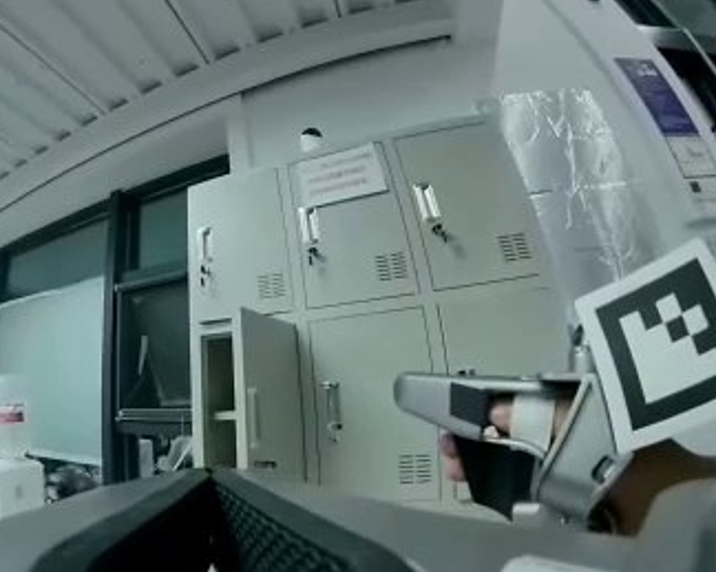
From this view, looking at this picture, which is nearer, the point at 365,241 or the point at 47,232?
the point at 365,241

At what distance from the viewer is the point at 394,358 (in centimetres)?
76.9

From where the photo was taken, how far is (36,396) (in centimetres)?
150.9

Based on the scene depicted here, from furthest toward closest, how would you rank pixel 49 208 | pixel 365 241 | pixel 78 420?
pixel 49 208 → pixel 78 420 → pixel 365 241

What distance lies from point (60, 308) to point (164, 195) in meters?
1.138

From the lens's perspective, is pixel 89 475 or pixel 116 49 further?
pixel 89 475

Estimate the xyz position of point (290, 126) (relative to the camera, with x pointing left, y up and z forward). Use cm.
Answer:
(28.0, 77.2, 153.9)

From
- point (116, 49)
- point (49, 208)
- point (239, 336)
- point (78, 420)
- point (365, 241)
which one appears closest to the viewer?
point (239, 336)

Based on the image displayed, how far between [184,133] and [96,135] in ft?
2.082

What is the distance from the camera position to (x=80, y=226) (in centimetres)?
192.9

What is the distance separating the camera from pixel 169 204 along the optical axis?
1.933m

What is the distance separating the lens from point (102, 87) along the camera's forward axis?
1376 millimetres

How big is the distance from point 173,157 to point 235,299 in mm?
1455

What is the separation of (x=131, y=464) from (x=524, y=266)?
2085 mm

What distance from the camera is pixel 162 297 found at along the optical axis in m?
1.733

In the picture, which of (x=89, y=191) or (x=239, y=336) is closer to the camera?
(x=239, y=336)

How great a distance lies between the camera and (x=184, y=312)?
170.0cm

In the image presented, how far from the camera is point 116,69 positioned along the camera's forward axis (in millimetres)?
1328

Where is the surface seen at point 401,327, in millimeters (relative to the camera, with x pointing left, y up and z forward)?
(-98, -93, 788)

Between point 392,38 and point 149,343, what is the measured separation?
6.984 ft

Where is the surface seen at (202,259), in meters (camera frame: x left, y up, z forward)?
(0.415, 0.080, 0.840)

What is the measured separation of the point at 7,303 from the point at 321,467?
296.0cm

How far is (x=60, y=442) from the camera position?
1422 mm
